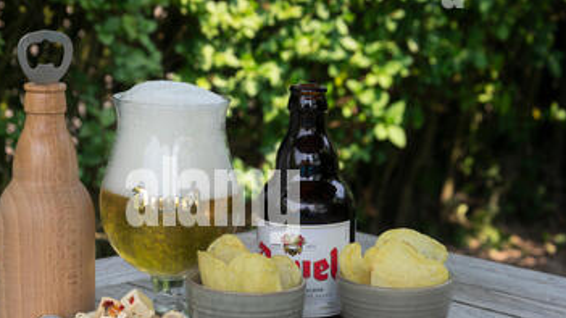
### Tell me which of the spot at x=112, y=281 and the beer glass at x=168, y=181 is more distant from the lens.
The spot at x=112, y=281.

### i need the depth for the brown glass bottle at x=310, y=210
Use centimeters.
Around 129.5 cm.

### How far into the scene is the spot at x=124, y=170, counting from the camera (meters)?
Around 1.281 m.

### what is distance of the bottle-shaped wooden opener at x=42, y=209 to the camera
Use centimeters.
Around 127.0 cm.

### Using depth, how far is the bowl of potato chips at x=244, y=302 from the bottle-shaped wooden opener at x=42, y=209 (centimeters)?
Around 18.6 cm.

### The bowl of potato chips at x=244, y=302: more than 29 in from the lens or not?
Yes.

